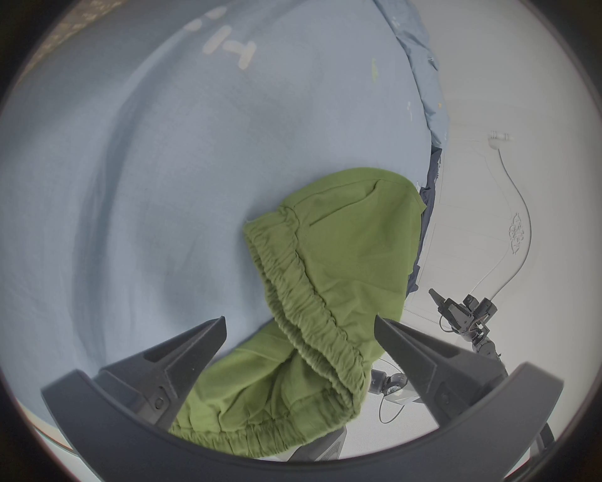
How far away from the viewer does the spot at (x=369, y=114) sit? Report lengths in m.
0.160 meters
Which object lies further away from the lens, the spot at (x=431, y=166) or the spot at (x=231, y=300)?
the spot at (x=431, y=166)
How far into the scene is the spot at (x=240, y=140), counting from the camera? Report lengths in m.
0.080 meters
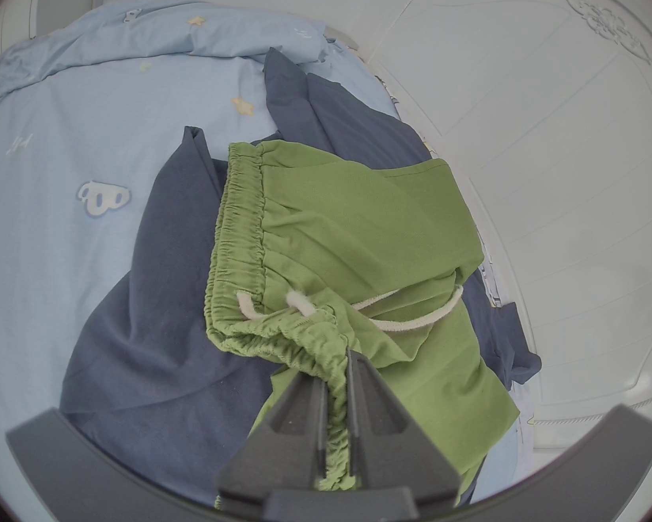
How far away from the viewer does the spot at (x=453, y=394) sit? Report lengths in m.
0.157 meters
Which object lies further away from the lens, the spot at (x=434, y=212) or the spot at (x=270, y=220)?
the spot at (x=434, y=212)
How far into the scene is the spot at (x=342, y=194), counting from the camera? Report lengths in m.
0.175 meters
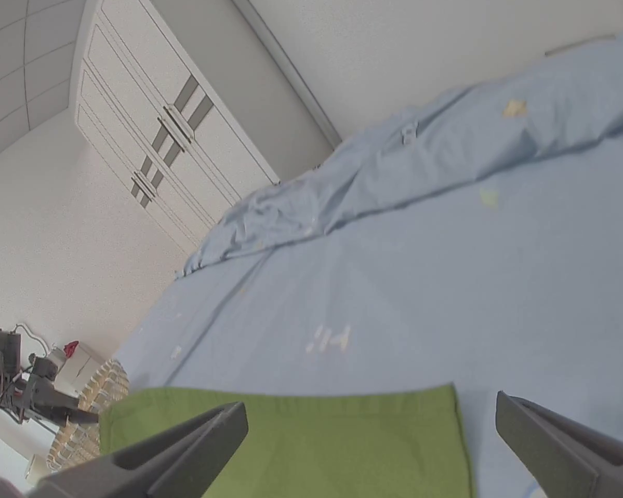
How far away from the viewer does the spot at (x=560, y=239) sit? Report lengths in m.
0.153 meters
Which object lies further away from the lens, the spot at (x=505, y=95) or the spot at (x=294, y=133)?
the spot at (x=294, y=133)
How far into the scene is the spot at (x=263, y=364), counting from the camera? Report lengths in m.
0.284 meters
